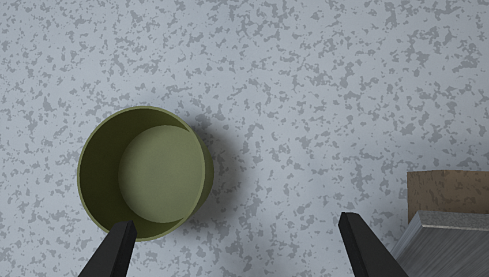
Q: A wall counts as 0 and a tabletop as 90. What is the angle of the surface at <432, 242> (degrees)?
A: approx. 35°
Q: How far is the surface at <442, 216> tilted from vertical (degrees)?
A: approx. 55°
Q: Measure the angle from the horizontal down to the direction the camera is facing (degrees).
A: approx. 79°
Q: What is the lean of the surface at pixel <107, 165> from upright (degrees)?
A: approx. 7°
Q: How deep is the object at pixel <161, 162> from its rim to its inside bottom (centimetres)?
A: approx. 3.1cm
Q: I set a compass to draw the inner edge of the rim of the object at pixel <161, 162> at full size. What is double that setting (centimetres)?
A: approx. 6.4cm
